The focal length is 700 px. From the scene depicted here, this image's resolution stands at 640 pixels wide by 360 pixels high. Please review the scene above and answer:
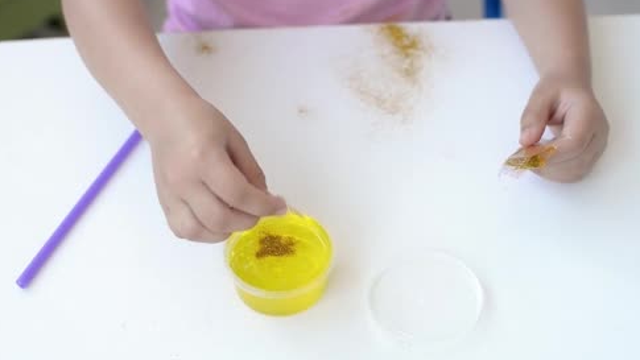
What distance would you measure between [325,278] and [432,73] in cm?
27

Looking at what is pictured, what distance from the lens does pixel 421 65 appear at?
0.72 metres

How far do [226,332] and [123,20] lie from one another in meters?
0.30

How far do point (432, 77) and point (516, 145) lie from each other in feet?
0.37

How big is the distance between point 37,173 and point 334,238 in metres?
0.28

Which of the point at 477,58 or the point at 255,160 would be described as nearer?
the point at 255,160

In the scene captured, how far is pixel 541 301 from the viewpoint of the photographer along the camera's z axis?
0.56m

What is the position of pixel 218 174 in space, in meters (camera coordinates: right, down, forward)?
(-0.08, 0.00, 0.52)

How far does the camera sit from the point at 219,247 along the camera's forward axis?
59cm

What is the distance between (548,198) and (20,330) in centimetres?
46

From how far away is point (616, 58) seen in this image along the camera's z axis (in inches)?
28.7

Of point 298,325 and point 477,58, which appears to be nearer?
point 298,325

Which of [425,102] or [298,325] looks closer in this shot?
[298,325]

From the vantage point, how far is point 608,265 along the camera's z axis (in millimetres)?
579

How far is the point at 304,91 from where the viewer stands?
69 cm

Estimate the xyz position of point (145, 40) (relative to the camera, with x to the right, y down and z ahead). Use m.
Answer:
(-0.16, -0.13, 0.63)

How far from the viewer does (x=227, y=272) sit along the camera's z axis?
563mm

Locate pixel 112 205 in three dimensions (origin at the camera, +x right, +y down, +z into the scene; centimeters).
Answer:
(-18, 2, 61)

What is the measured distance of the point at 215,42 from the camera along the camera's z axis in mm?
726

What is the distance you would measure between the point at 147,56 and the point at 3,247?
0.67 feet

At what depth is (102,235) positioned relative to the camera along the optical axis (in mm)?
592
